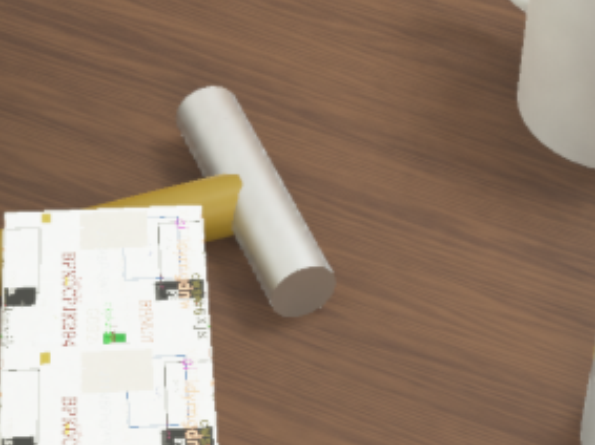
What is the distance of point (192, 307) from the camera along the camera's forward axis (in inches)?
24.06

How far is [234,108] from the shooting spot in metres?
0.88

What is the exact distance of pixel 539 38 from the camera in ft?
2.86

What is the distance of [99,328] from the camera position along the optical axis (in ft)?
1.99

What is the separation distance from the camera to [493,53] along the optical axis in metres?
0.94

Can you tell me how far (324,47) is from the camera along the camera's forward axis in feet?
3.09
